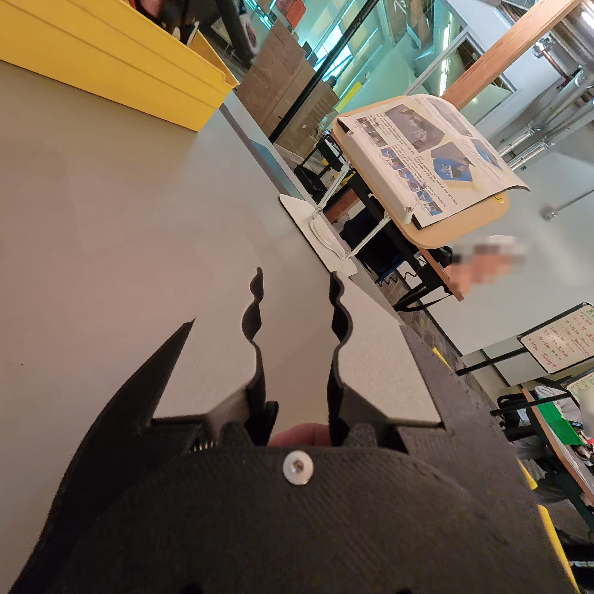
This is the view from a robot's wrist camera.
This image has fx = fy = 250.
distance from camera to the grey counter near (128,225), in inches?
9 in
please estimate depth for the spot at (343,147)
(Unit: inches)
19 in
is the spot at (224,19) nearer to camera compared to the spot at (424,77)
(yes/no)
Yes
